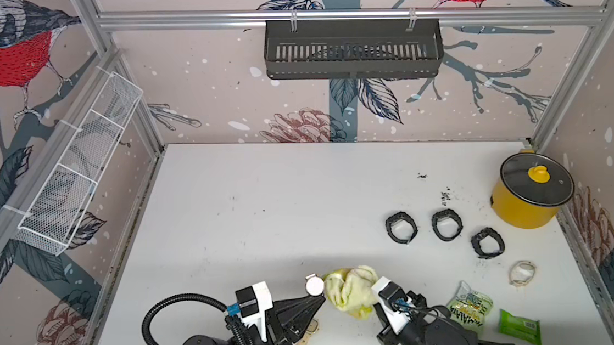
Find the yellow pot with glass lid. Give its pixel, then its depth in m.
(530, 188), 0.983 m
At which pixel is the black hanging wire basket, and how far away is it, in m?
(342, 48), 1.079 m
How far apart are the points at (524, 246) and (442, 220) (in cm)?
20.9
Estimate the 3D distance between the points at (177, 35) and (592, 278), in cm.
120.6
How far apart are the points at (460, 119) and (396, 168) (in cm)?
25.4
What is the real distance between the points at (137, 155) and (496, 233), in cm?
102.4
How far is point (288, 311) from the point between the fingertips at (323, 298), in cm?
6.2
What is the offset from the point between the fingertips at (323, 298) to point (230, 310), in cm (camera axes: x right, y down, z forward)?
-13.1, -0.8, -8.3
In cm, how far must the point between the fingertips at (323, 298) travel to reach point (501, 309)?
48.0
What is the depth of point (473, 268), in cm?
97.3
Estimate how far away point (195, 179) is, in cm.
116.0
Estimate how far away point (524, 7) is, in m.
0.95
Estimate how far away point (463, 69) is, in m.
1.09
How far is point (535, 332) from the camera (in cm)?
85.4
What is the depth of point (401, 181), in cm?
115.4
